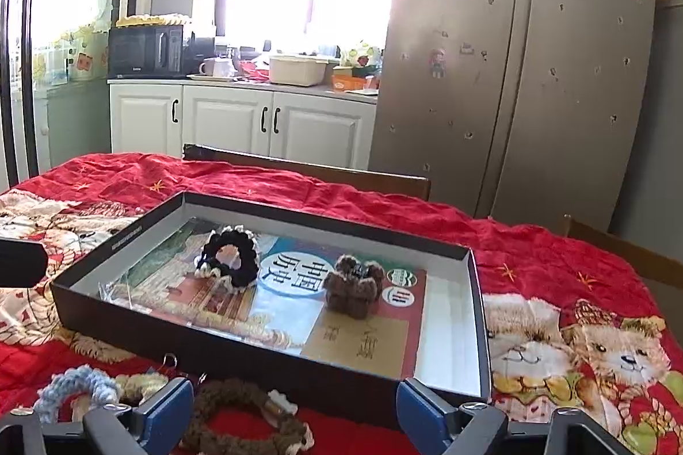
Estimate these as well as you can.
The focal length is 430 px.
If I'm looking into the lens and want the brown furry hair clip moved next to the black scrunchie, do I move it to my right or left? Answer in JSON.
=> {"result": "right"}
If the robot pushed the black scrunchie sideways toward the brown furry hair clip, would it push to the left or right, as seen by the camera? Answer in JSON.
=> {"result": "right"}
